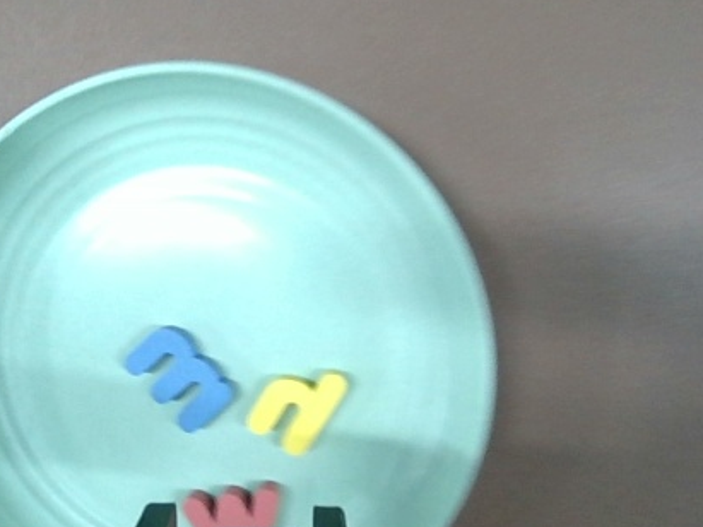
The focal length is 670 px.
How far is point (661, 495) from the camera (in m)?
0.235
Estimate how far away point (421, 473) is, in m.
0.225
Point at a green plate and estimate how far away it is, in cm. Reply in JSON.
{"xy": [40, 236], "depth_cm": 23.9}
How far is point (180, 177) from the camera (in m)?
0.232
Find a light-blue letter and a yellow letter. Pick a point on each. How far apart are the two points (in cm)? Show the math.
Light-blue letter: pixel (180, 375), depth ~ 23.7 cm
Yellow letter: pixel (301, 404), depth ~ 23.6 cm
Offset in the image plane ~ 4.4 cm
Depth offset = 23.7 - 23.6 = 0.1 cm
Total distance = sqrt(offset in the image plane**2 + depth offset**2) = sqrt(4.4**2 + 0.1**2) = 4.4 cm
